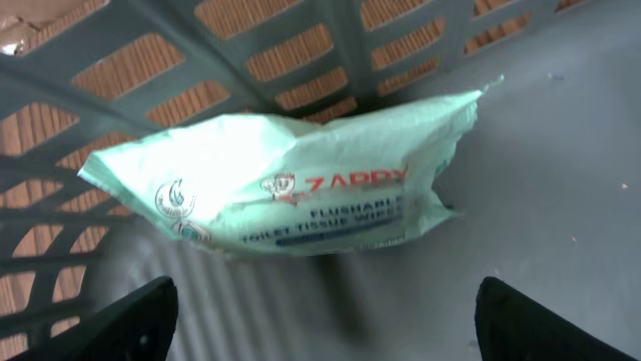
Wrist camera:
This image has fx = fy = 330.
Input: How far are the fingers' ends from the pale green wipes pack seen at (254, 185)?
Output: Approximately 4.1 cm.
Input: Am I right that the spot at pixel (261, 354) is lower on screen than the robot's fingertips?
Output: Yes.
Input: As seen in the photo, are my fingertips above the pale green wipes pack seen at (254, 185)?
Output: No.
